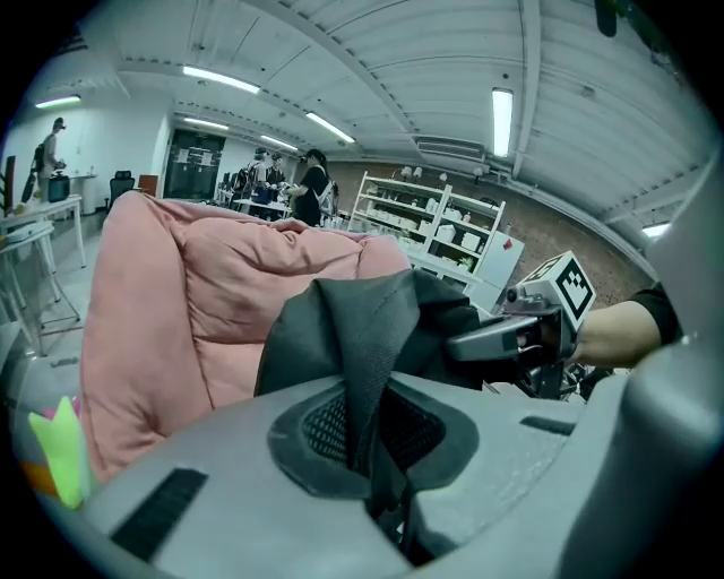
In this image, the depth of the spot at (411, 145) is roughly 3.1 m.
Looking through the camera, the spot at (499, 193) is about 2.7 m away.
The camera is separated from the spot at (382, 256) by 0.5 m.
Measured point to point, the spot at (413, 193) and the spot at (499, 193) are 1.8 m apart.
